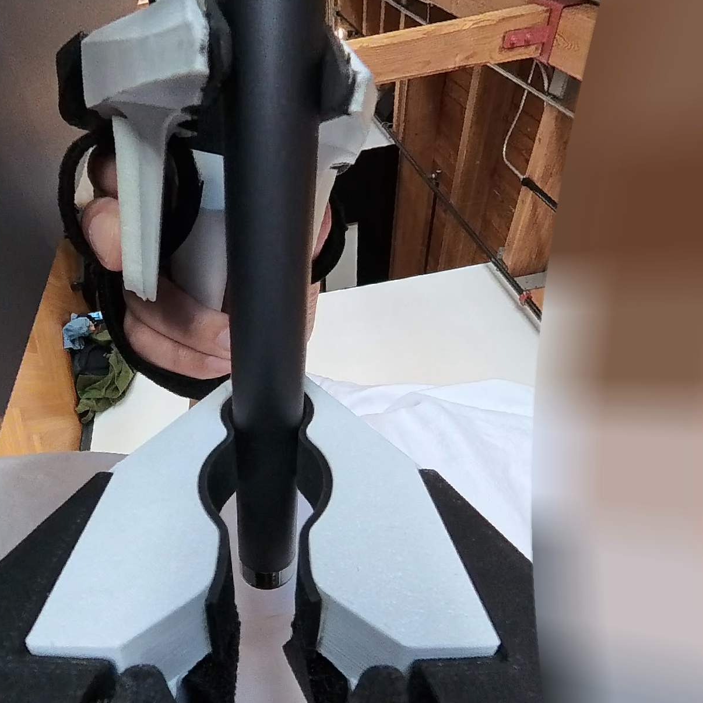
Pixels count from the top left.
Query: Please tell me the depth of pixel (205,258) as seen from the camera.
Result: 16.4 centimeters
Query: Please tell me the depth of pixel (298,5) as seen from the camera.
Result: 7.6 centimeters
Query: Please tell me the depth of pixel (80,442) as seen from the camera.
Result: 252.7 centimeters
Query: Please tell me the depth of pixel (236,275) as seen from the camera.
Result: 9.1 centimeters
